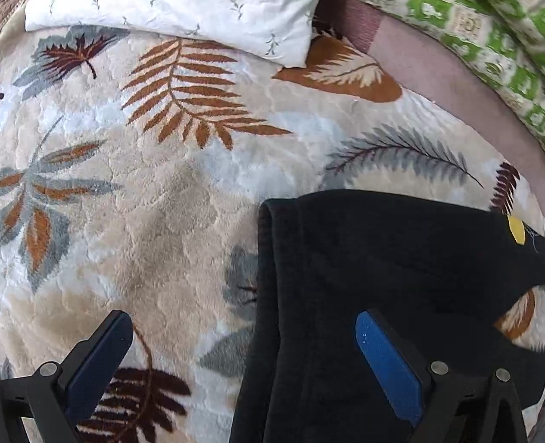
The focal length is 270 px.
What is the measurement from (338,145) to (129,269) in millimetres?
203

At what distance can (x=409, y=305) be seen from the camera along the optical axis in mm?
186

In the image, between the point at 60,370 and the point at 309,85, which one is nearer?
the point at 60,370

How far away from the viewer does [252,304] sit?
0.18 meters

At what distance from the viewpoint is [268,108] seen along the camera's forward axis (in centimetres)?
22.8

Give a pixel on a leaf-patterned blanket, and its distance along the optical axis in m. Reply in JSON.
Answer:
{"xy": [154, 209], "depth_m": 0.176}

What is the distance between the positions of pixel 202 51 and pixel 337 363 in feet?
1.00

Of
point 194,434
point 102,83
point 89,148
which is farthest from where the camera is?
point 102,83

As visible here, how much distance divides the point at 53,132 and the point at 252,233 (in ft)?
0.69

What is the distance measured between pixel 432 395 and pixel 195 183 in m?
0.19

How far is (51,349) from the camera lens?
122 millimetres

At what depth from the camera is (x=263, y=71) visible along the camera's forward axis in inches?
9.51

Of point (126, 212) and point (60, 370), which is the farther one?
point (126, 212)

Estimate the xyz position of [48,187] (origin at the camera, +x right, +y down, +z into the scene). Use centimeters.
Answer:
(-18.4, -3.2, 16.1)

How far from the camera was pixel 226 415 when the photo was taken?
14.7cm

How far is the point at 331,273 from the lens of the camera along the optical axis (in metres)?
0.18

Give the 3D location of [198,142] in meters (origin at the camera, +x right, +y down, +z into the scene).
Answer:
(-0.058, -0.064, 0.201)

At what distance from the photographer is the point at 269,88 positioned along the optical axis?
0.776 feet
